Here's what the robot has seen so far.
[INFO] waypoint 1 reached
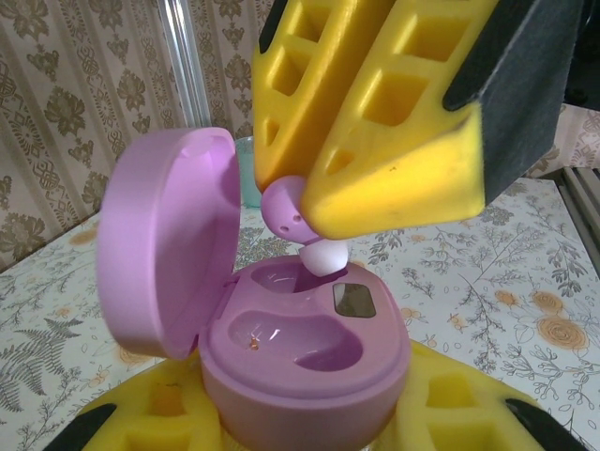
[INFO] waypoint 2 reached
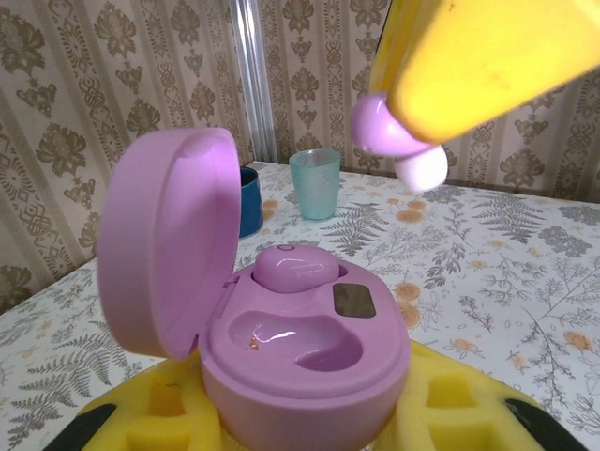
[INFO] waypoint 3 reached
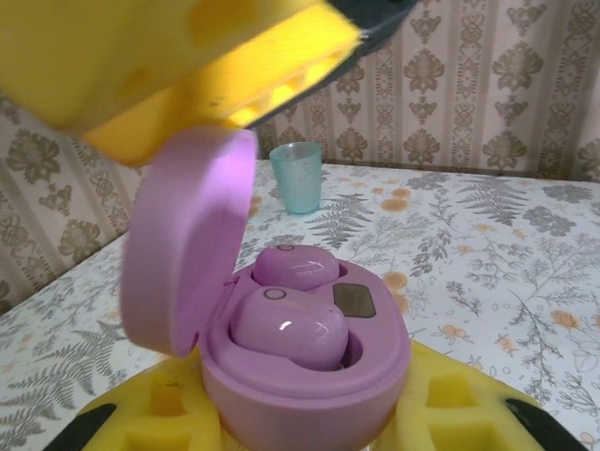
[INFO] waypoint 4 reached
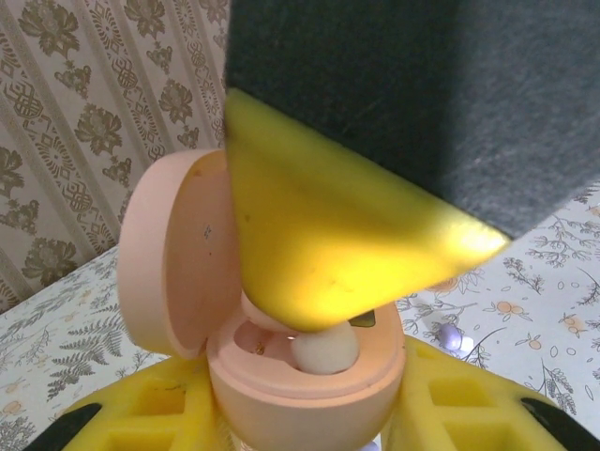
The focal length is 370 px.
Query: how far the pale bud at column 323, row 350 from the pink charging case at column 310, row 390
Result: 0.7 cm
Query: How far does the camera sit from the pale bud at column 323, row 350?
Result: 6.0 cm
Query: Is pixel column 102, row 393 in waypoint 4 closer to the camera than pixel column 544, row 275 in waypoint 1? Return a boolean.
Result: true
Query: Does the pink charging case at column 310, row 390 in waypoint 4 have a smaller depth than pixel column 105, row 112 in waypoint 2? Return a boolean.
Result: true
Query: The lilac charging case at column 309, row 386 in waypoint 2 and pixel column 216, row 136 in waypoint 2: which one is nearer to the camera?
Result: the lilac charging case at column 309, row 386 in waypoint 2
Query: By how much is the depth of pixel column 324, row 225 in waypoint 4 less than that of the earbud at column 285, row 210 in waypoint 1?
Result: 3.8 cm
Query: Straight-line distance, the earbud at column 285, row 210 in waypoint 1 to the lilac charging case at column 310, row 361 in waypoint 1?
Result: 3.2 cm
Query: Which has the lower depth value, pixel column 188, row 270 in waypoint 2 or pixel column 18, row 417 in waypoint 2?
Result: pixel column 188, row 270 in waypoint 2
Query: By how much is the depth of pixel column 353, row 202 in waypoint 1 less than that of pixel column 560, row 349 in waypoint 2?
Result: 26.5 cm
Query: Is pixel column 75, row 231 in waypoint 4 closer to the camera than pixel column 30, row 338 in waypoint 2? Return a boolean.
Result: false
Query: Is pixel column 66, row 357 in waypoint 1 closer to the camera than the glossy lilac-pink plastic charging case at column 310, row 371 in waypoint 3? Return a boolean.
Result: false
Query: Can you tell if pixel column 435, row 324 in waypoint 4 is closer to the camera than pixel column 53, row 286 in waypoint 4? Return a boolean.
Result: true
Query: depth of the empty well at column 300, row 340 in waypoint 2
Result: 7.1 cm
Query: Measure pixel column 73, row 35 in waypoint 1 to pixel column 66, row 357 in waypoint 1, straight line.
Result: 47.7 cm
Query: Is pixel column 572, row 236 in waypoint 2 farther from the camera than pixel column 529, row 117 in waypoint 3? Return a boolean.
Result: false
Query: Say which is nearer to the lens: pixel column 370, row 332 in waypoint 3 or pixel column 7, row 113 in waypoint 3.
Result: pixel column 370, row 332 in waypoint 3
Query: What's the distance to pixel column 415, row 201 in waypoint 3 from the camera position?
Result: 56.7 cm
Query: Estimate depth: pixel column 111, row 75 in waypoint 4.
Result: 52.5 cm
